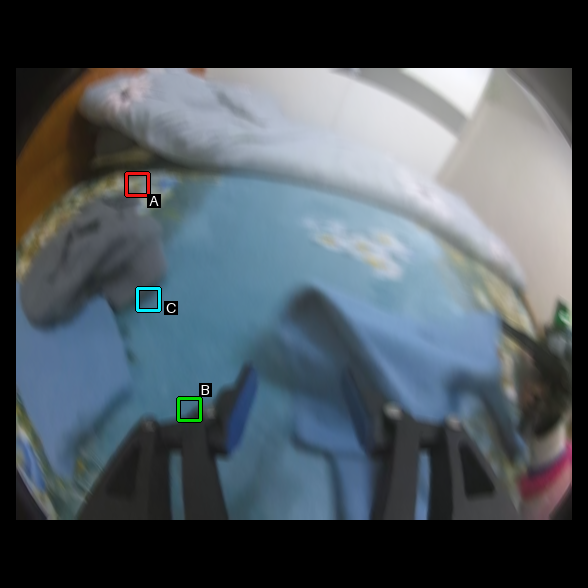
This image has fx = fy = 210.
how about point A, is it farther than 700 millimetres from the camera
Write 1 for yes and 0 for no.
0
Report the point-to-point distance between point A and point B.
479 millimetres
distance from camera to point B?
150 millimetres
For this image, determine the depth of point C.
191 millimetres
